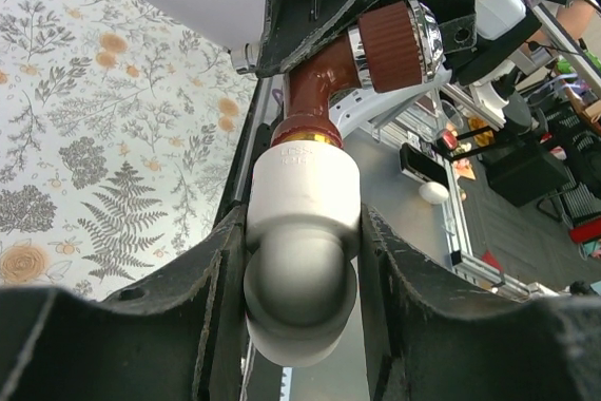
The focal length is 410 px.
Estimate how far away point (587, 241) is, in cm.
376.9
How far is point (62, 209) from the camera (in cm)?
46.2
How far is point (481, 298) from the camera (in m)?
0.067
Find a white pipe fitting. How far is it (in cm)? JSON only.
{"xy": [303, 231], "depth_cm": 11.9}
